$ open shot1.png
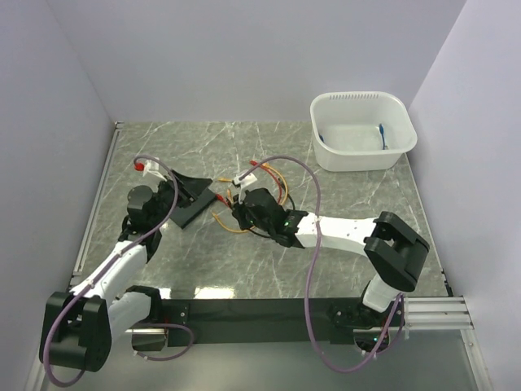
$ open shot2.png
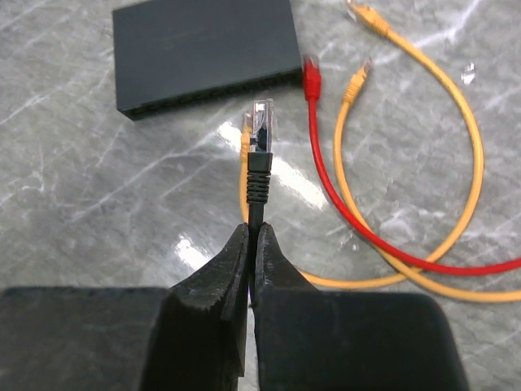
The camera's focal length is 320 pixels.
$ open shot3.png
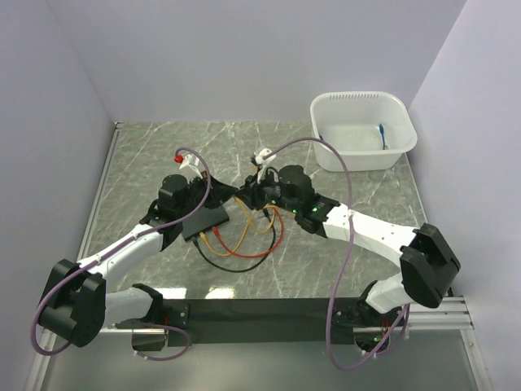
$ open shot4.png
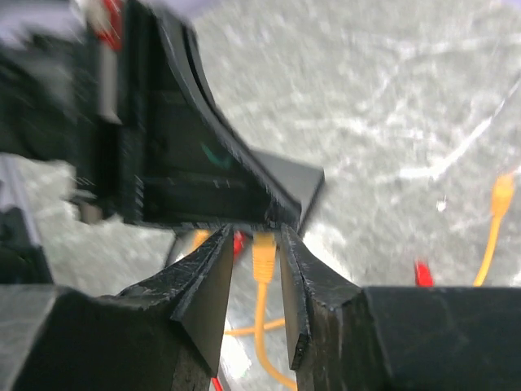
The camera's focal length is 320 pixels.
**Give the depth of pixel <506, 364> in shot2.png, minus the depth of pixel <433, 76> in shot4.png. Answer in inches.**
-8 inches.

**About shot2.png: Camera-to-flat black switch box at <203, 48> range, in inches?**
10 inches.

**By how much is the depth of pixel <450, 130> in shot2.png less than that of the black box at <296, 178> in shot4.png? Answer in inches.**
5 inches.

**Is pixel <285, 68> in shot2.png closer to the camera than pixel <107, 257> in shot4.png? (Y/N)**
Y.

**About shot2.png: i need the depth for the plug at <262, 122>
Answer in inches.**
5 inches.

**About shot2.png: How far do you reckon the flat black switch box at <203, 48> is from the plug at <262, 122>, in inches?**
7 inches.

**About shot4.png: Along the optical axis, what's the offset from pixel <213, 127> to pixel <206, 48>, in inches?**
15 inches.

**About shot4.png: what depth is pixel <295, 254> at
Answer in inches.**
4 inches.

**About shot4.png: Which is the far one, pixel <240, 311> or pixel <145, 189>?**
Pixel <240, 311>.

